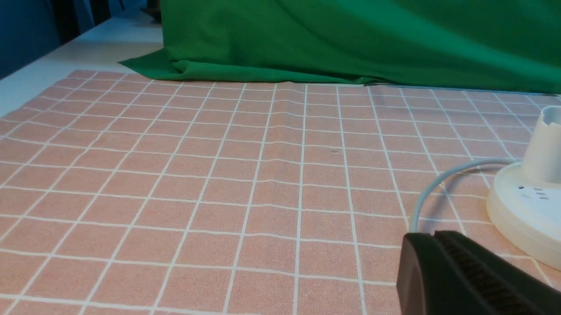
The distance between the lens and the spot at (391,14) is 59.7 centimeters.
The distance from the camera to the spot at (118,260) is 31.4 centimeters.
The spot at (286,33) and the spot at (381,66) are 16.0 centimeters apart.
Straight-line distance, the spot at (379,187) to the spot at (391,14): 32.0 centimeters.
The depth gap between the spot at (378,188) and the farther spot at (286,33) is 22.1 centimeters.
The photo places the spot at (381,66) at a depth of 63.2 centimeters.
The z-distance from the camera to the spot at (379,187) is 40.7 centimeters.
